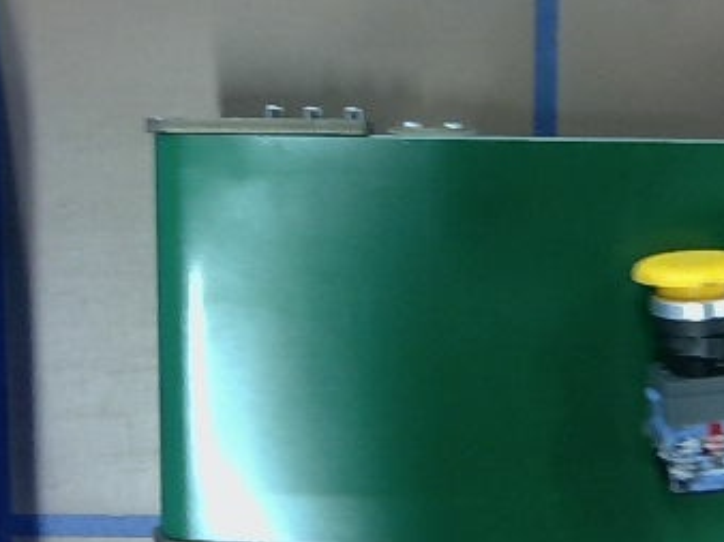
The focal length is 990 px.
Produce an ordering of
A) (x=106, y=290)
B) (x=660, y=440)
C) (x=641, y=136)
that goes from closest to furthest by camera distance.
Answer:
(x=660, y=440)
(x=641, y=136)
(x=106, y=290)

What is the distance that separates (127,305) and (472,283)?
0.541ft

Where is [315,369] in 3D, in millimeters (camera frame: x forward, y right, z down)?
(365, -17, 36)

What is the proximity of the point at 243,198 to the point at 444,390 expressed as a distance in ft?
0.332

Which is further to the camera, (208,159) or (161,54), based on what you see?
(161,54)

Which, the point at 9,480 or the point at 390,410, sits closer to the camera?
the point at 390,410

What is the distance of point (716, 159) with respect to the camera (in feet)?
1.136

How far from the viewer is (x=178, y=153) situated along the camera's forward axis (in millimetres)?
357

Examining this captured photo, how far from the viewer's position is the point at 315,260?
1.181 feet

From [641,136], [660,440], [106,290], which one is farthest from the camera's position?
[106,290]

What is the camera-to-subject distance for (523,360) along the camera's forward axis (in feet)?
1.181

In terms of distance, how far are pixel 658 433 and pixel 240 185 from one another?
0.570 ft

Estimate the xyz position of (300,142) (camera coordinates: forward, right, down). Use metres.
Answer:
(0.354, -0.022, -0.046)

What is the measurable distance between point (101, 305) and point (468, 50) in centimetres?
19.4

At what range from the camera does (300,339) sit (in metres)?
0.364

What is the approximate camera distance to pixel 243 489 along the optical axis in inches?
14.59

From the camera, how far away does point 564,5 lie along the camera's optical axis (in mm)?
410

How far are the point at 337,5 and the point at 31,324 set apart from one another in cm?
19.4

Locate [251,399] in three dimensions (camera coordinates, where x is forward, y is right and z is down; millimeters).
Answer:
(367, -40, 47)

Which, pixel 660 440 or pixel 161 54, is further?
pixel 161 54

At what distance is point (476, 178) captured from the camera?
0.353m

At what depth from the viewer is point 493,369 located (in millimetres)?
361

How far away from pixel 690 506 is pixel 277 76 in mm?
238
